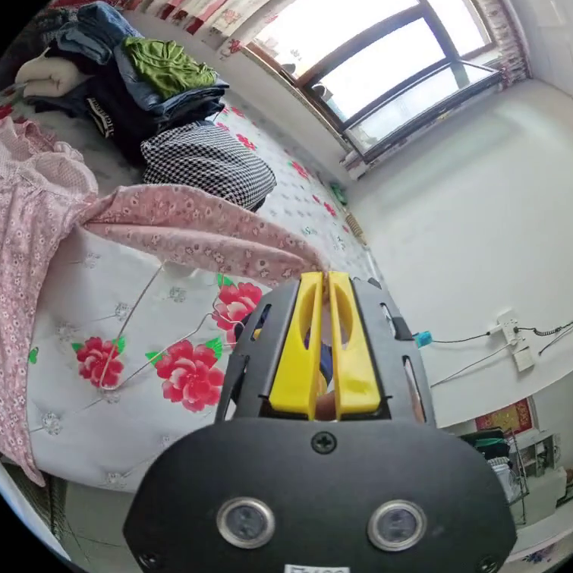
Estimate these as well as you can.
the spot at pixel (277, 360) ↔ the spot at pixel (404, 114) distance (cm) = 183.4
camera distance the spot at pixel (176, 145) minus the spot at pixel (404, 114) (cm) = -73.1
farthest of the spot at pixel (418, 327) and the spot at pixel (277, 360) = spot at pixel (418, 327)
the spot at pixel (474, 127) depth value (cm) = 80.7
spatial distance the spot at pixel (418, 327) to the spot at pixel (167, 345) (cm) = 117.5
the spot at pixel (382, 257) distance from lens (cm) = 129.8
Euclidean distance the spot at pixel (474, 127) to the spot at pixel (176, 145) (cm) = 173.6
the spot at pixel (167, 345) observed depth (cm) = 34.7
